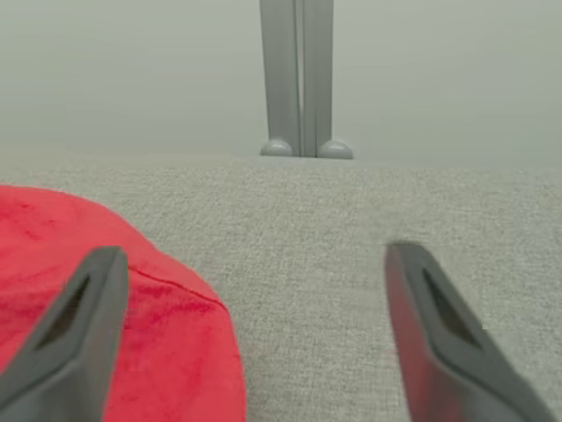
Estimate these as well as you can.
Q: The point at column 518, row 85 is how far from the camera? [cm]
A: That's 67.9 cm.
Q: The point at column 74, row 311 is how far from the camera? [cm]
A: That's 9.2 cm.
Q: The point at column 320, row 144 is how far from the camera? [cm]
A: That's 75.8 cm.
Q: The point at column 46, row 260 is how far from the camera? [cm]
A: That's 25.9 cm.
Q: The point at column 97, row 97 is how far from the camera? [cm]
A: That's 77.2 cm.
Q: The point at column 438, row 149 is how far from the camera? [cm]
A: That's 73.3 cm.
